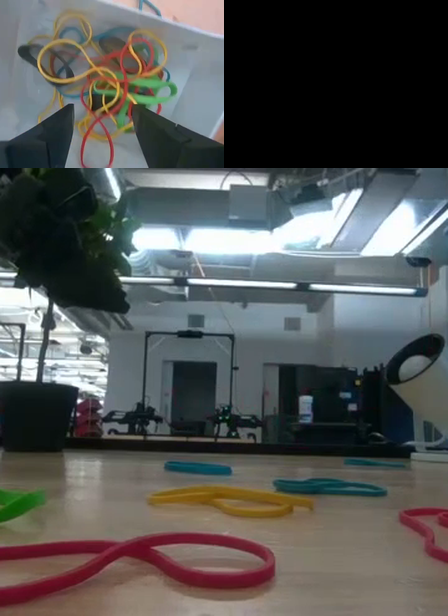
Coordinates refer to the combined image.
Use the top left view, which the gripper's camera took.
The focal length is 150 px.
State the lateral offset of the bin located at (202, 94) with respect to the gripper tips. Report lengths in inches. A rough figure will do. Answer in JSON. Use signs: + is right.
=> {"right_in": 4}
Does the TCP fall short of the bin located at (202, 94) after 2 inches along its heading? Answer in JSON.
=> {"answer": false}
